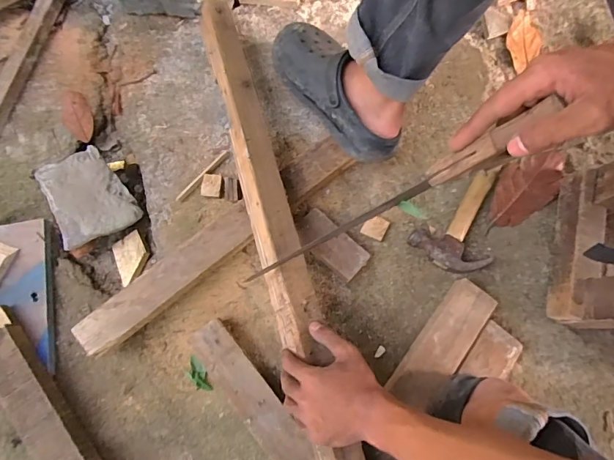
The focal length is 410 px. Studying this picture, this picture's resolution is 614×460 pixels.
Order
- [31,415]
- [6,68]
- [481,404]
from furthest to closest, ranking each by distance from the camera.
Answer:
[6,68] → [31,415] → [481,404]

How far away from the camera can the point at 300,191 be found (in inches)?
25.11

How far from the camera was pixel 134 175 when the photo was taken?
0.73 metres

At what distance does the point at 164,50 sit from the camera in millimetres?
740

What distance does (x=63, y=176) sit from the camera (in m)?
0.62

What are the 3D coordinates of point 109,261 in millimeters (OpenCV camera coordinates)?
(-337, 54, 700)

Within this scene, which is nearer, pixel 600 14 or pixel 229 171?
pixel 229 171

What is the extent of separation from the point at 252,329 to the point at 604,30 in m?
0.82

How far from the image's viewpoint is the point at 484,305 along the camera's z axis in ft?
1.95

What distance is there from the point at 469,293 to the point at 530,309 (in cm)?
12.0

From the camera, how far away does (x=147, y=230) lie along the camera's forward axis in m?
0.71

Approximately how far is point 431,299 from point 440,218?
0.13 m

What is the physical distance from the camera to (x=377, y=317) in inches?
25.15

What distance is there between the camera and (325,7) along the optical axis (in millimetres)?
756

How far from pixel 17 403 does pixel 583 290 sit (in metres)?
0.80

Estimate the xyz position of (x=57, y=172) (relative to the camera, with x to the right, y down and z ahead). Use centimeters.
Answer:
(-37.3, -8.6, 61.4)

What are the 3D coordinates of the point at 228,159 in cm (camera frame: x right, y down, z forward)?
(-13.1, -11.9, 68.8)

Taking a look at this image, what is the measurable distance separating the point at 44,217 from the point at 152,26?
390mm

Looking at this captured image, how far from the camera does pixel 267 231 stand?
1.803 ft

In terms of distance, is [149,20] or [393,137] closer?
[393,137]

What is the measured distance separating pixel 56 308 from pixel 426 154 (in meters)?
0.66

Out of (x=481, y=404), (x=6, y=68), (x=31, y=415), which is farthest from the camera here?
(x=6, y=68)

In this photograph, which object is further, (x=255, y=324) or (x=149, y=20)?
(x=149, y=20)
